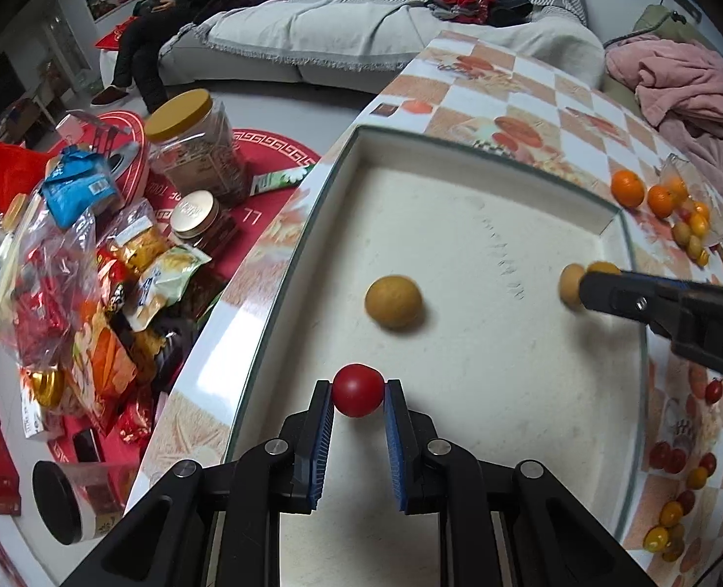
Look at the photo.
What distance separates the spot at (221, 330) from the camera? about 166 millimeters
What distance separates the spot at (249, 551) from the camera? about 38 millimeters
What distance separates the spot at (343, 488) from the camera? about 126 millimeters
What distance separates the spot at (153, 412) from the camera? about 269 millimeters
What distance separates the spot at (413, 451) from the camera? about 73 millimeters
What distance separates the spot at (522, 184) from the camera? about 184 millimeters
